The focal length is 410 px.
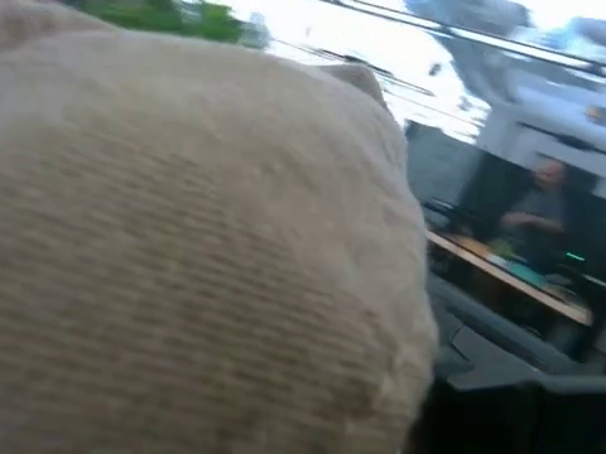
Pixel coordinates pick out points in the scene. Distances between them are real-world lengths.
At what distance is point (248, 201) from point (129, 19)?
338 mm

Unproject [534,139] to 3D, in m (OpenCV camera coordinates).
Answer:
(1.825, -0.691, 3.116)

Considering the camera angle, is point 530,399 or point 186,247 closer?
point 530,399

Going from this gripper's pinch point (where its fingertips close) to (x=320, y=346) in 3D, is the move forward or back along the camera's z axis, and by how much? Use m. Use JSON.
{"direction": "back", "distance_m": 0.054}

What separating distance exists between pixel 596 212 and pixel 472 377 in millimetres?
3381

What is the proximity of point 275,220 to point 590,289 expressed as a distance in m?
3.198

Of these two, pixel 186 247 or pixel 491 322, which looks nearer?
pixel 186 247

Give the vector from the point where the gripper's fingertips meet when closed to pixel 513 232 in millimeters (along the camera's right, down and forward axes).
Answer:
(1560, 25, 2875)

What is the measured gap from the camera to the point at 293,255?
6.0cm

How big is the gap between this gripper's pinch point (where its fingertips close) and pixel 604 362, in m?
3.189

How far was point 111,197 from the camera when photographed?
5.8 centimetres

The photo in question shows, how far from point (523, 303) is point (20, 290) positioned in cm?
287.4

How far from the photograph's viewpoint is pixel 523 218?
117.47 inches

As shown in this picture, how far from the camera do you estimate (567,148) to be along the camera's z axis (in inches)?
118.17

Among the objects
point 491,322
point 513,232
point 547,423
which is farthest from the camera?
point 513,232

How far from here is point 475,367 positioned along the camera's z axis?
0.190 ft

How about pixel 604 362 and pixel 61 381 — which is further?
pixel 604 362

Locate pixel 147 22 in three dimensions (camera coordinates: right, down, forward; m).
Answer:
(-0.124, -0.164, 0.330)

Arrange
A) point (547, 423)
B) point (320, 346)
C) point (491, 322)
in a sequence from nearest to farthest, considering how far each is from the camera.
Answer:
1. point (547, 423)
2. point (320, 346)
3. point (491, 322)

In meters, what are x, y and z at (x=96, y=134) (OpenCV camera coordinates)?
(-0.031, -0.014, 0.063)

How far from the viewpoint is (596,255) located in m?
2.690

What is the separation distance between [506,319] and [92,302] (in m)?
2.860

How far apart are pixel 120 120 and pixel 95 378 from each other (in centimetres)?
3.8

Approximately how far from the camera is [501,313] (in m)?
2.577

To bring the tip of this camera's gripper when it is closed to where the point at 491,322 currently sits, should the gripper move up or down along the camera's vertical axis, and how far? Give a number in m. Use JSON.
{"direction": "down", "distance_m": 0.560}

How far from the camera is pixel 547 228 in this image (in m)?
2.875

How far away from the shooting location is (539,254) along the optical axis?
284.8cm
